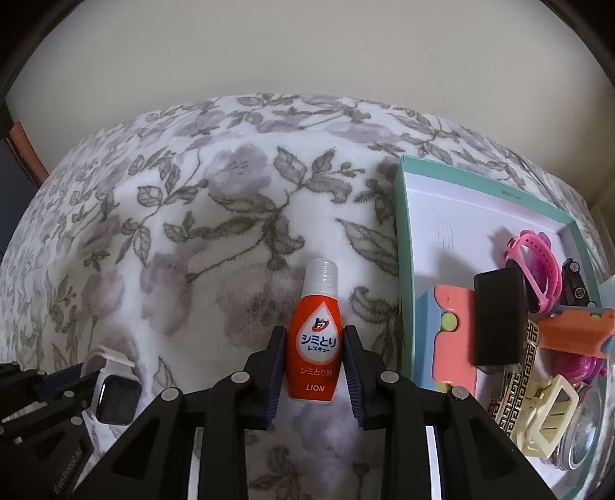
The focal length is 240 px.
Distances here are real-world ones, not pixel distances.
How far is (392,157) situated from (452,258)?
107 millimetres

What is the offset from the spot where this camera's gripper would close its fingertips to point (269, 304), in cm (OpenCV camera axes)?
(-2.5, -1.7, 0.3)

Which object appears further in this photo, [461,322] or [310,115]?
[310,115]

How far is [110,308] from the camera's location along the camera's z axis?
0.131m

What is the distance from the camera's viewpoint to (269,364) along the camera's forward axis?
3.44 inches

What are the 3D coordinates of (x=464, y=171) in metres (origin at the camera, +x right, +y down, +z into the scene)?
(0.117, -0.076, 0.142)

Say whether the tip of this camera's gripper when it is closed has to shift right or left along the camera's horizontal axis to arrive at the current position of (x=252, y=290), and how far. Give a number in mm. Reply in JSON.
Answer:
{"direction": "left", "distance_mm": 36}

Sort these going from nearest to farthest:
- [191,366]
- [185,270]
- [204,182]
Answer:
[191,366] < [185,270] < [204,182]

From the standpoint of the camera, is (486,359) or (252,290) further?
(252,290)

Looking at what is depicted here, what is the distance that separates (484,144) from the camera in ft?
0.699

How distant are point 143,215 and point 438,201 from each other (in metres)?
0.250

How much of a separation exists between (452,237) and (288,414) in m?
0.154

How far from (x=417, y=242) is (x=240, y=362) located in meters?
0.131

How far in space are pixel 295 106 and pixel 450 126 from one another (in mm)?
200

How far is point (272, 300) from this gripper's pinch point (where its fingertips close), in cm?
3.1

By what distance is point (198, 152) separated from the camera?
19.7 centimetres

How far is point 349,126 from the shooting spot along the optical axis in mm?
212

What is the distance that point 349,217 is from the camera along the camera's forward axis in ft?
0.517

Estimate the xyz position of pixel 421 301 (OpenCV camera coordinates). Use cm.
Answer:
(5.6, 1.6, 11.1)

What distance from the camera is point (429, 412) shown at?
6.3 centimetres

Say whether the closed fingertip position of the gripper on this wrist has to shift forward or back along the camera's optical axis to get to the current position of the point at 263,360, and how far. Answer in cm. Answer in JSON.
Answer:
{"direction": "back", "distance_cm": 3.9}

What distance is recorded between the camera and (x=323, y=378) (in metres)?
0.101

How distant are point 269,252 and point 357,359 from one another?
0.087m

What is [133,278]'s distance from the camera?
0.142 meters

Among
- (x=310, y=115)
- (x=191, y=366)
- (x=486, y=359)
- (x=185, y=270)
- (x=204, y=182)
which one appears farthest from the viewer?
(x=310, y=115)

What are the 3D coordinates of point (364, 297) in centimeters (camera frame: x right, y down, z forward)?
(3.0, 1.5, 13.3)

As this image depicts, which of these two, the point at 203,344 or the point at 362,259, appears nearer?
the point at 203,344
